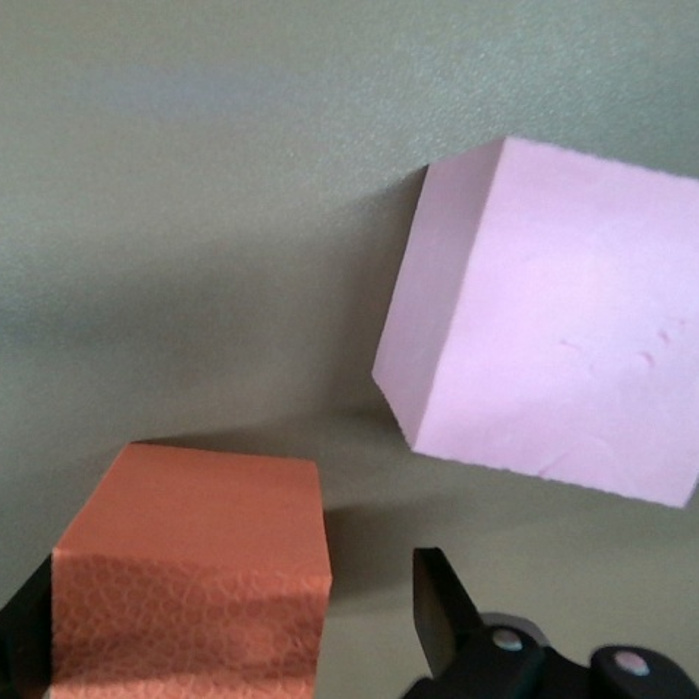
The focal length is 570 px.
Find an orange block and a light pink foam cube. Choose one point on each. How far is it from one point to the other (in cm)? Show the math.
Orange block: pixel (192, 571), depth ≈ 11.6 cm
Light pink foam cube: pixel (565, 341), depth ≈ 10.6 cm
Offset across the image ≈ 8.6 cm
Depth offset = 11.6 - 10.6 = 1.0 cm
Total distance = √(offset across the image² + depth offset²) = √(8.6² + 1.0²) = 8.7 cm
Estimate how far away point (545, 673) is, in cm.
9.8
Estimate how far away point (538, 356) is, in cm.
10.7
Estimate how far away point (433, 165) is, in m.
0.151
